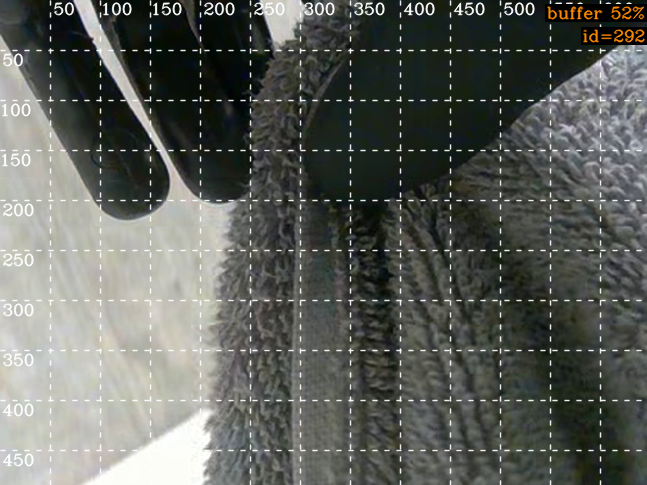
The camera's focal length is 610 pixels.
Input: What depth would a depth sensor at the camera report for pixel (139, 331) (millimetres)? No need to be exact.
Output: 700 mm
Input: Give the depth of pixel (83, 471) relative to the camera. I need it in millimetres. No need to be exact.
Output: 665 mm
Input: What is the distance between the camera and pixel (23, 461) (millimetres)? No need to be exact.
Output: 634 mm
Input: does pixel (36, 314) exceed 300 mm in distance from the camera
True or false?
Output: True
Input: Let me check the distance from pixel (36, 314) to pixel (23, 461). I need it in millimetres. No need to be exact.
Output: 154 mm
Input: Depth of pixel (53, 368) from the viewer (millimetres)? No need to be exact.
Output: 651 mm
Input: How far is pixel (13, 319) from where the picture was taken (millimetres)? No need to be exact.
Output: 632 mm
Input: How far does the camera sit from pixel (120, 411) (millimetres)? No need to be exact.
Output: 688 mm
